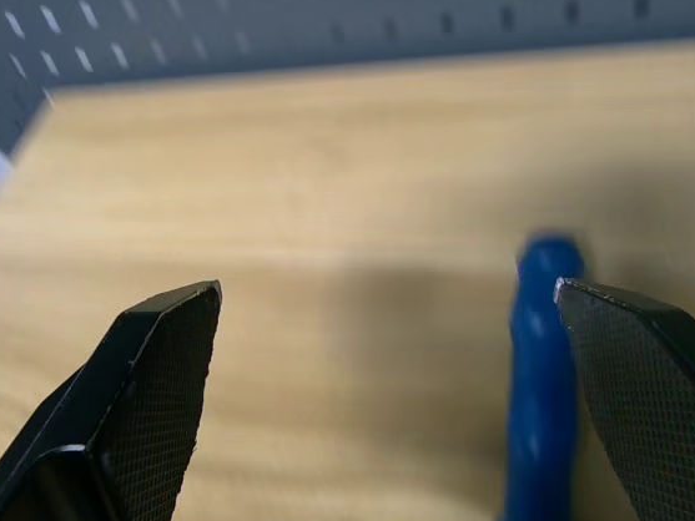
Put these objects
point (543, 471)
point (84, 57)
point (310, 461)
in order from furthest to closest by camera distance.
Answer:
point (84, 57)
point (310, 461)
point (543, 471)

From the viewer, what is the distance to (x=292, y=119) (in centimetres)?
22.3

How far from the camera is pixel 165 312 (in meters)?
0.076

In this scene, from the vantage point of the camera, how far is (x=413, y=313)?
0.522 ft

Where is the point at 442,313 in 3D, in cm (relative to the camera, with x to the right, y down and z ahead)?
(3.0, 1.7, 15.6)

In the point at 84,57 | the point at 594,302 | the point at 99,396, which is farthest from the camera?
the point at 84,57

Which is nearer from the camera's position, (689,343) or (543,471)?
(689,343)

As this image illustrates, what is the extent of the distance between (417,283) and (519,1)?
0.137 meters

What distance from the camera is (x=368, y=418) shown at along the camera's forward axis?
0.147 m

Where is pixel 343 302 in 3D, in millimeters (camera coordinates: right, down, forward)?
(-1, 14, 168)

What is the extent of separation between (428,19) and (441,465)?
0.626 feet

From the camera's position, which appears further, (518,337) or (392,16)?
(392,16)

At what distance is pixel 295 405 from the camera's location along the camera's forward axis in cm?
15.4

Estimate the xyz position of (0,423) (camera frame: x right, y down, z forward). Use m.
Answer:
(-0.132, 0.062, 0.185)

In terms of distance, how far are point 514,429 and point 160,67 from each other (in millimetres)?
273

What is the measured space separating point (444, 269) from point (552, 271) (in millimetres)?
38

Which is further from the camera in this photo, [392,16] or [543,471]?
[392,16]

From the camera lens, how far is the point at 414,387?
14.8cm

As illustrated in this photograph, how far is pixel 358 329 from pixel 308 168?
78 mm

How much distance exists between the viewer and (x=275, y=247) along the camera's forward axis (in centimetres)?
18.9

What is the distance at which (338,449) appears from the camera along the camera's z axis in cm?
14.5

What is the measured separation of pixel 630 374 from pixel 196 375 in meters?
0.072

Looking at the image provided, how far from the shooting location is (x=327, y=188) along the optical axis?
0.197 m
